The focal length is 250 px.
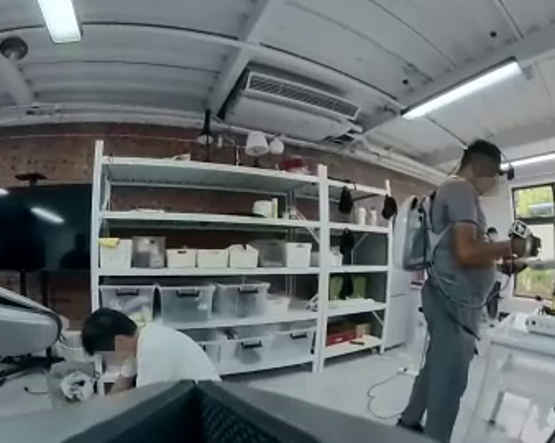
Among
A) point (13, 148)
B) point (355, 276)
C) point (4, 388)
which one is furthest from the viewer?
point (355, 276)

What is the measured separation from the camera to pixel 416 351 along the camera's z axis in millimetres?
2812

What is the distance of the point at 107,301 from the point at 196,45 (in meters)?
2.238

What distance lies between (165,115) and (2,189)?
1690 millimetres

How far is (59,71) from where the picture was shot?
1586mm

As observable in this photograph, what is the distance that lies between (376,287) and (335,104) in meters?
2.107

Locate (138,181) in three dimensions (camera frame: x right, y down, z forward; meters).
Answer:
(-1.299, -0.429, 2.116)

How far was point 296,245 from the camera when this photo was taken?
222.1 cm

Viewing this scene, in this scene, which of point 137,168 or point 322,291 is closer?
point 137,168

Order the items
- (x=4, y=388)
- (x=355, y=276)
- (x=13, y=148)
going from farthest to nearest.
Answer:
1. (x=355, y=276)
2. (x=13, y=148)
3. (x=4, y=388)

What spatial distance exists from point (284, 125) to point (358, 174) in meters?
1.454

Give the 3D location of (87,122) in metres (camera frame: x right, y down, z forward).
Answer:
(-1.841, -1.116, 1.981)

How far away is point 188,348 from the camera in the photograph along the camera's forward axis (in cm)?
104.4

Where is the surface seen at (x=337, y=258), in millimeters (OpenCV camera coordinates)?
(610, 361, 2549)

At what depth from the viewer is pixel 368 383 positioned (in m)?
2.032

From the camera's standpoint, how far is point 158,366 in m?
0.872

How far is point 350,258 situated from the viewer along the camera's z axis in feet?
10.193

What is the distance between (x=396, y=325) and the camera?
298.1 cm

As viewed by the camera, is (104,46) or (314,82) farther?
(314,82)

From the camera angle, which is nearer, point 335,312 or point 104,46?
point 104,46

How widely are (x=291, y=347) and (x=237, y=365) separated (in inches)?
21.16

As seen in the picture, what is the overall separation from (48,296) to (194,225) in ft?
5.270

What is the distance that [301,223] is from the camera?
91.80 inches
